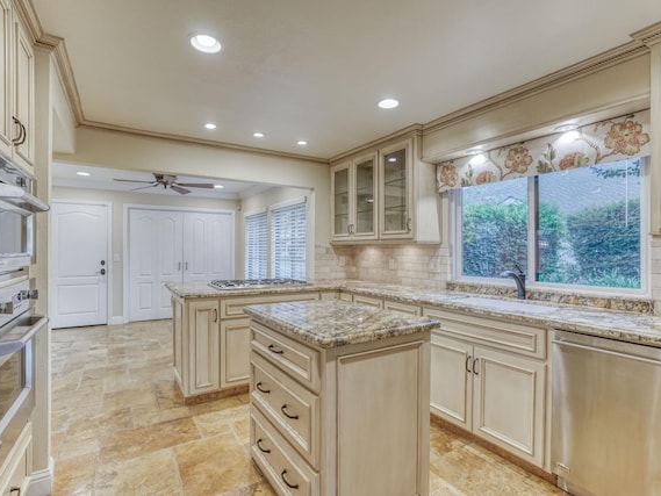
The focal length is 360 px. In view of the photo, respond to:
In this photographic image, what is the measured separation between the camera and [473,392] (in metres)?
2.36

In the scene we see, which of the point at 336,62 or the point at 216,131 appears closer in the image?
the point at 336,62

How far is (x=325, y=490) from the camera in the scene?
146 cm

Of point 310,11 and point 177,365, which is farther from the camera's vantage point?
point 177,365

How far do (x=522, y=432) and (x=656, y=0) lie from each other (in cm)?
224

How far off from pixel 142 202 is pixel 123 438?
15.6ft

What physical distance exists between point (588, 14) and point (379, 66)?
40.9 inches

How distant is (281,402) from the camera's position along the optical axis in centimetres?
177

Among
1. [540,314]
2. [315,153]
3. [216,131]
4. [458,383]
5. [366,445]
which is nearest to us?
[366,445]

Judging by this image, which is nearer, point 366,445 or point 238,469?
point 366,445

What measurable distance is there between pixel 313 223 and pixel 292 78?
86.0 inches

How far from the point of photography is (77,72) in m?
2.28

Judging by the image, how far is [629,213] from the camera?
2.25 m

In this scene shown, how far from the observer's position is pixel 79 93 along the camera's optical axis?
2.55m

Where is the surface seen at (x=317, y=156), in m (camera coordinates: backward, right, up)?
(-4.22, -0.14, 1.07)

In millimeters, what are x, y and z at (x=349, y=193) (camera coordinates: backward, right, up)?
(-4098, 214, 617)

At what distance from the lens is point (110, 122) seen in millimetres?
3129

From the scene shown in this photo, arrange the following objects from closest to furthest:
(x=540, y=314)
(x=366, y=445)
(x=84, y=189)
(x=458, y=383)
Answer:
(x=366, y=445) → (x=540, y=314) → (x=458, y=383) → (x=84, y=189)

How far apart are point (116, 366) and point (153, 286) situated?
2654 millimetres

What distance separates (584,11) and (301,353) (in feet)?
6.60

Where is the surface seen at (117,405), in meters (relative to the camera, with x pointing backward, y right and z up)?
(-3.02, -1.75, -1.30)

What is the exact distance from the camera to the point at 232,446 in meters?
2.41

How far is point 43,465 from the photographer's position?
1933 mm
